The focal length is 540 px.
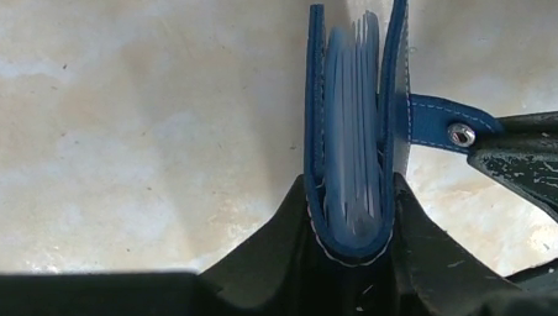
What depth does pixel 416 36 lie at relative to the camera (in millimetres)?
173

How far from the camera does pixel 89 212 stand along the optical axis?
0.603 ft

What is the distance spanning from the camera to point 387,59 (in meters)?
0.114

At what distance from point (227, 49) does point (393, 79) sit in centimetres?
6.8

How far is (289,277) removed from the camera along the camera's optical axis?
0.081 m

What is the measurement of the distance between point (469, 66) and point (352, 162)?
0.110m

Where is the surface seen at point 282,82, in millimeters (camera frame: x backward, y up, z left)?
(-173, 25, -1)

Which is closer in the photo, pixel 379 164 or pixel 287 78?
pixel 379 164

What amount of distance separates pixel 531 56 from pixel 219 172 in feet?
0.400

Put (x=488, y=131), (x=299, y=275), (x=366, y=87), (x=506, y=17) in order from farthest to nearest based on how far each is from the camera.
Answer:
(x=506, y=17) → (x=488, y=131) → (x=366, y=87) → (x=299, y=275)

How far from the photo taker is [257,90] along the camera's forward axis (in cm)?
17.2

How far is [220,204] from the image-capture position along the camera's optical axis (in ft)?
0.634

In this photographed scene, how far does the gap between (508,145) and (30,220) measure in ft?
0.491

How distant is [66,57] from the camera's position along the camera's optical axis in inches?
6.10

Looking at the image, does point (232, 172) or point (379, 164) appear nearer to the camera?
point (379, 164)

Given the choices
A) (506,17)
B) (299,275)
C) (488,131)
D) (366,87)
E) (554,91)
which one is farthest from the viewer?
(554,91)

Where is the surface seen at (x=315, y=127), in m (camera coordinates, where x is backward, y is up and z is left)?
(-0.103, 0.006, -0.007)

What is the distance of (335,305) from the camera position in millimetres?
100

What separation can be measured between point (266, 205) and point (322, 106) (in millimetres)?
98

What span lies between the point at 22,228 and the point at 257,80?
0.088m

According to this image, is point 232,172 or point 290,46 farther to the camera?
point 232,172

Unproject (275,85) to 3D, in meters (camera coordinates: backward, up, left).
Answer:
(-0.173, 0.023, 0.001)

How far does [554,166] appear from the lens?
14.3 centimetres
